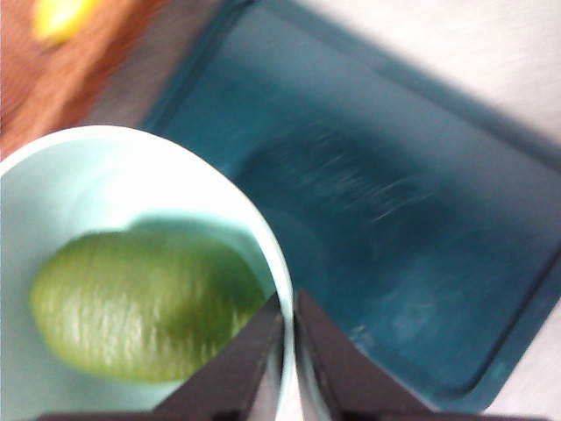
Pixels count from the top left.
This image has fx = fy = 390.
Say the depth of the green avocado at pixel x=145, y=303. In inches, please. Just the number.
4.8
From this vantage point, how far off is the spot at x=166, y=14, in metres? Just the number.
0.272
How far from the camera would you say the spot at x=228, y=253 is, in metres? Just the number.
0.137
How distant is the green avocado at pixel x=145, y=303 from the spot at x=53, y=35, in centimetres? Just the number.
19.6
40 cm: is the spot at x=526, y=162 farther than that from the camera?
No.
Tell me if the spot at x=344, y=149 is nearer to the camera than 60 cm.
Yes.
